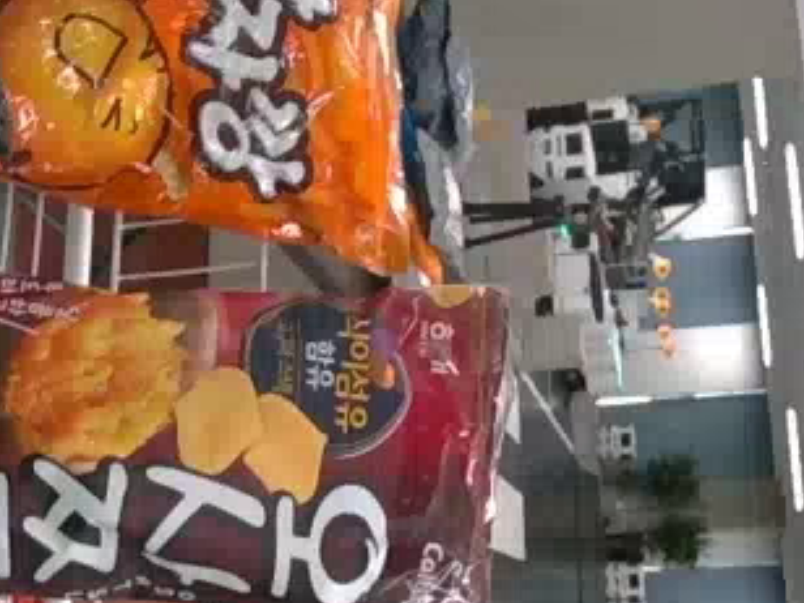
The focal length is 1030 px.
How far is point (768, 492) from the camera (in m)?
7.94
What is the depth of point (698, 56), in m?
2.39
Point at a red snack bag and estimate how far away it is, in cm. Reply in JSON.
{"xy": [220, 450], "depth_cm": 38.8}
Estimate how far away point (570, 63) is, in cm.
242.6
